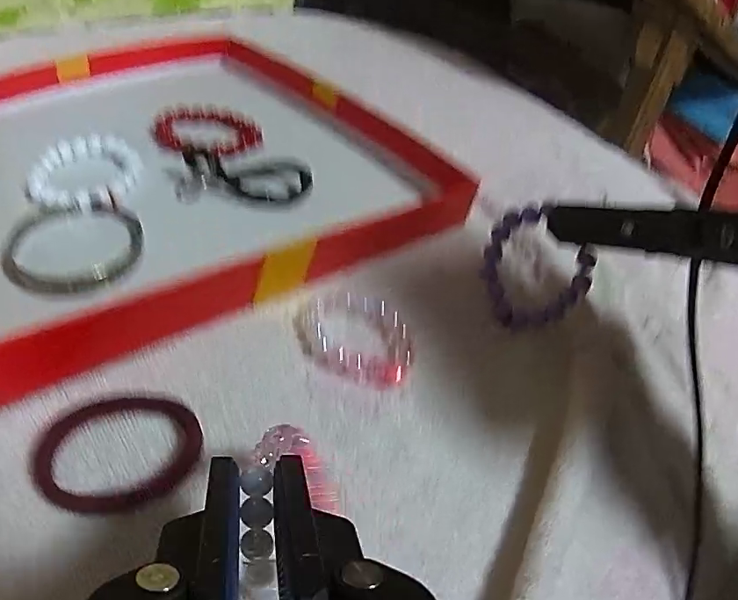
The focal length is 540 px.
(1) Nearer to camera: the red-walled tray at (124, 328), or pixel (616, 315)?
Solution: The red-walled tray at (124, 328).
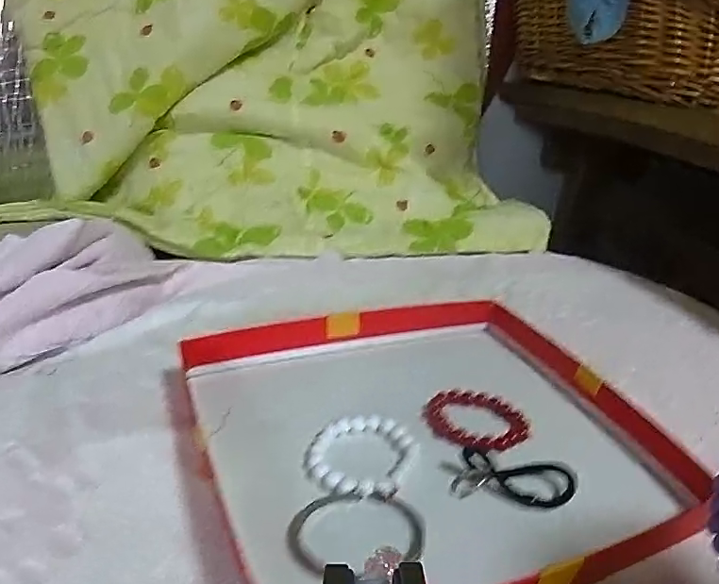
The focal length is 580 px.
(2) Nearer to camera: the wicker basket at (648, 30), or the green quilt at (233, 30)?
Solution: The wicker basket.
